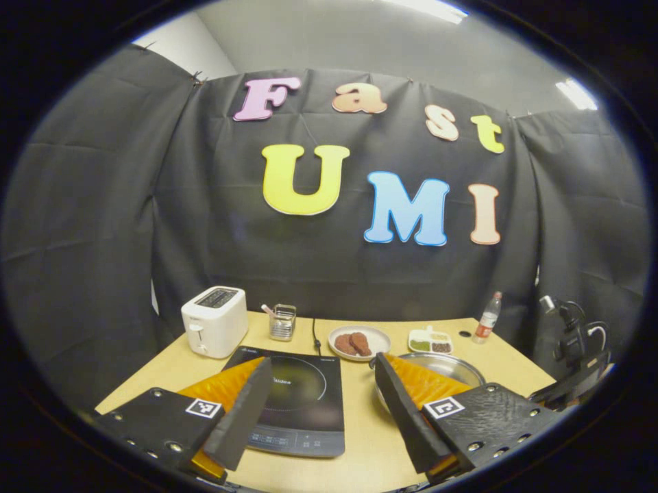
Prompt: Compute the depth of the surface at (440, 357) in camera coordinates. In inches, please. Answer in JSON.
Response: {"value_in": 20.0}

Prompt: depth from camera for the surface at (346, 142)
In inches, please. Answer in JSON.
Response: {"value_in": 32.5}

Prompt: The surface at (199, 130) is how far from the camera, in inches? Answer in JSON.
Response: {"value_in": 30.8}

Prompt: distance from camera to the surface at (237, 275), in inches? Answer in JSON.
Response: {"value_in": 34.3}

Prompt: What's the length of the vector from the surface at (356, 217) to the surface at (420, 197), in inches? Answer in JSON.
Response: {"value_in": 11.9}

